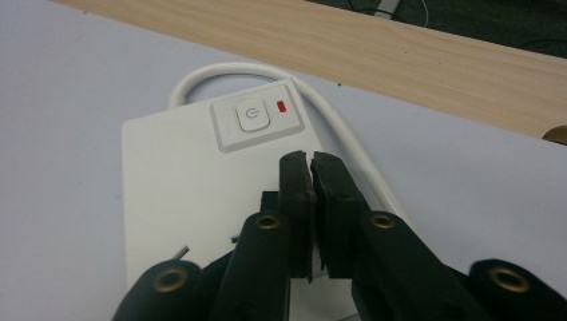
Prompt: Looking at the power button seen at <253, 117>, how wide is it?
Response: 1.2cm

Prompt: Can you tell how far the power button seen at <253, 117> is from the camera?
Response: 13.0cm

